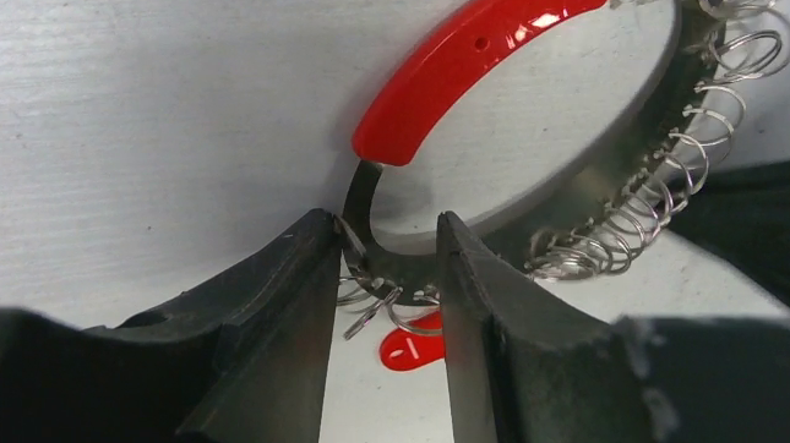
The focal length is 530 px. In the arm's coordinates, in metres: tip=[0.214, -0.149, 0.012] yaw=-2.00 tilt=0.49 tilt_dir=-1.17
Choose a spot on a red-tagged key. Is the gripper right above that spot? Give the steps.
Red-tagged key: pixel (409, 351)
Where the gripper would land: (377, 208)
Offset right in the image ~ 0.010 m
Offset up in the image ~ -0.067 m
Image right, in the arm's axes = (cos(yaw), sin(yaw)) = (cos(-2.00), sin(-2.00)) = (-0.416, -0.909)
Image up, in the arm's axes = (-sin(yaw), cos(yaw)) = (0.909, -0.416)
Move = offset right * image right + offset up * image up = 0.010 * (-0.416, -0.909) + (-0.067) * (0.909, -0.416) = (-0.065, 0.019) m
New position = tip + move = (0.214, -0.149) + (-0.065, 0.019) = (0.149, -0.130) m
Distance to move = sqrt((-0.065)**2 + 0.019**2) = 0.068 m
Lined up (within 0.02 m)? 0.068 >= 0.02, so no
